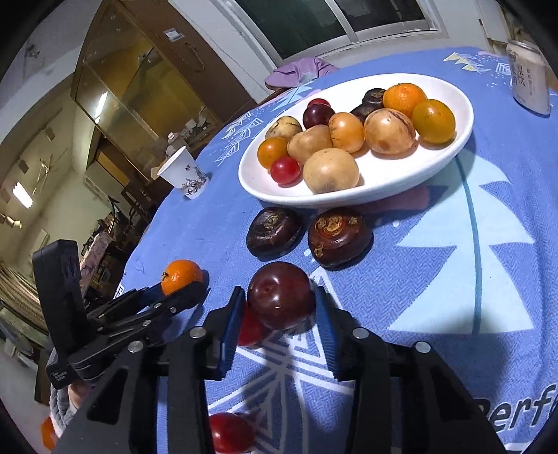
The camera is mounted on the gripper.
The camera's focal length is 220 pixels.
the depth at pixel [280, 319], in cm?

11 cm

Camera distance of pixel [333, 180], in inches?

5 in

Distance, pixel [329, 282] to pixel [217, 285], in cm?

11 cm

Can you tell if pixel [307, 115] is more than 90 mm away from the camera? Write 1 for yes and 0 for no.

1

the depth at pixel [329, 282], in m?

0.13 m

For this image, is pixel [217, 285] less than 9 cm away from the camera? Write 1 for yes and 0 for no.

0

